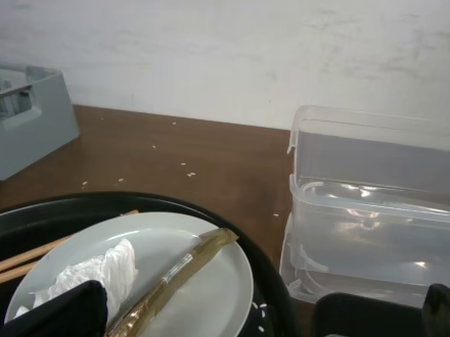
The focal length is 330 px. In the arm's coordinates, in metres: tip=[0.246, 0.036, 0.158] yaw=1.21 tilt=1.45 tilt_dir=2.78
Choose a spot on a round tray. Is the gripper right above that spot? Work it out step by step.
Round tray: pixel (1, 235)
Spot straight below the gripper: below the image
Error right in the image ≈ -0.260 m
Error up in the image ≈ 0.190 m
Image right, in the arm's axes = (cos(yaw), sin(yaw)) = (cos(1.21), sin(1.21)) = (0.353, 0.936)
Image up, in the arm's axes = (-sin(yaw), cos(yaw)) = (-0.936, 0.353)
Move = error right · image right + error up · image up = -0.260 · (0.353, 0.936) + 0.190 · (-0.936, 0.353) = (-0.270, -0.176) m
New position = tip + move = (0.246, 0.036) + (-0.270, -0.176) = (-0.024, -0.140) m
Length of the move = √((-0.270)² + (-0.176)²) = 0.322 m
Lined up (within 0.02 m)? 0.322 ≥ 0.02, so no
